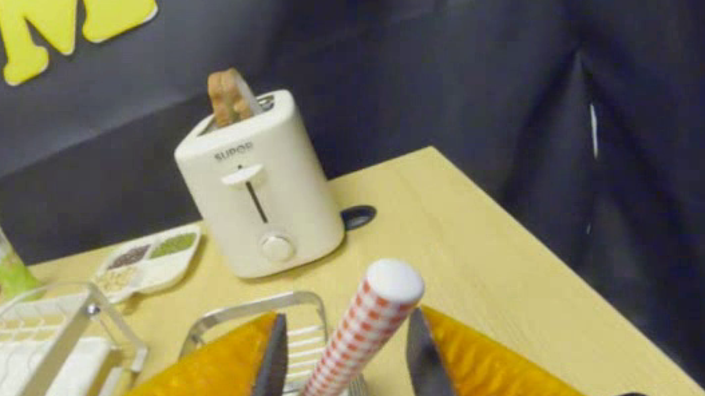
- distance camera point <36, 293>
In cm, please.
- I'd estimate 47.9 cm.
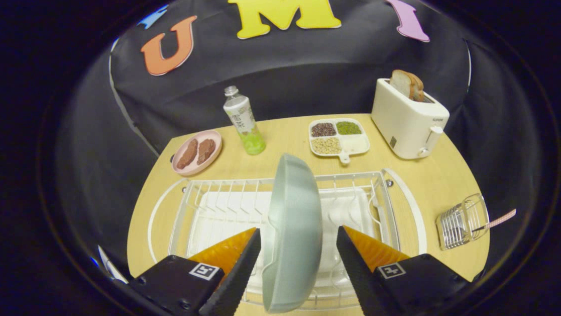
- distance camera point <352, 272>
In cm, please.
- I'd estimate 7.6 cm.
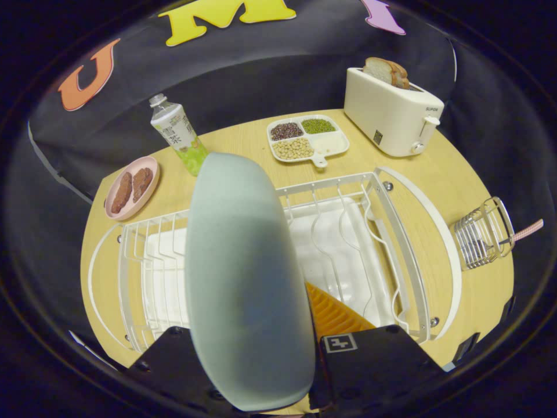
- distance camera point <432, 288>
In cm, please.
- I'd estimate 19.5 cm.
